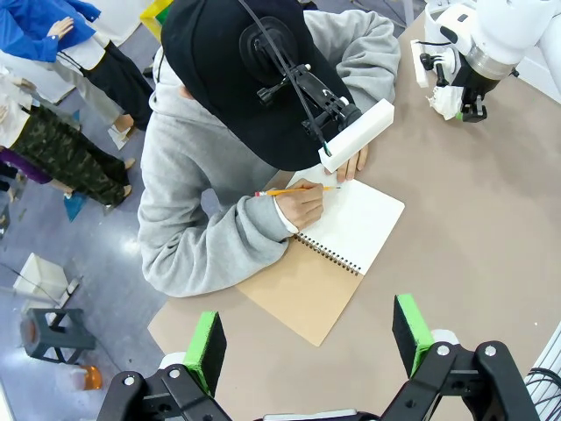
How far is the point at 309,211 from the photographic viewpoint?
51.6 cm

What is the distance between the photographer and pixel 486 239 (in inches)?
17.74

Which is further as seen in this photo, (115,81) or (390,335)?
(115,81)

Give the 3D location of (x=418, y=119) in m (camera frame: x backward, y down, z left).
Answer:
(-0.554, -0.184, -0.267)

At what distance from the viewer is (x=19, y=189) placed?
8.738 ft

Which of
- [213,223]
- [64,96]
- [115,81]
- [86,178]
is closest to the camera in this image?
[213,223]

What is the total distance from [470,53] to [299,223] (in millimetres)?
366

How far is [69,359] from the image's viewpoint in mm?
1619

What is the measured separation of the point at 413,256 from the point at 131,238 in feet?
5.801

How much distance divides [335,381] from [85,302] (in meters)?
1.983

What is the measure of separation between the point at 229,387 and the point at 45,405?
7.952ft

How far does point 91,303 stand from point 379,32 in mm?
2139

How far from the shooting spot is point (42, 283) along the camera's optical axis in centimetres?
165.3

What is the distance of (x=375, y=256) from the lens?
0.505 metres

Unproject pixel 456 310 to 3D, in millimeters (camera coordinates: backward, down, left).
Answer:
(-435, 152, -279)

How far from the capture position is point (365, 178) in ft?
1.817

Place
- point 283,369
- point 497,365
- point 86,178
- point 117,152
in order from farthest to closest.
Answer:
1. point 117,152
2. point 86,178
3. point 283,369
4. point 497,365

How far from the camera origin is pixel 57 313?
1637 mm

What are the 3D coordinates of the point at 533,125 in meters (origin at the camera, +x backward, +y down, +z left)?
(-0.468, -0.177, -0.503)

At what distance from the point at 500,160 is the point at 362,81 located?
11.75 inches

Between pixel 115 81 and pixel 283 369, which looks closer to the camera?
pixel 283 369

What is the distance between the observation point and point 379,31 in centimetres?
57.0

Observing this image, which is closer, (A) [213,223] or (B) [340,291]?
(B) [340,291]
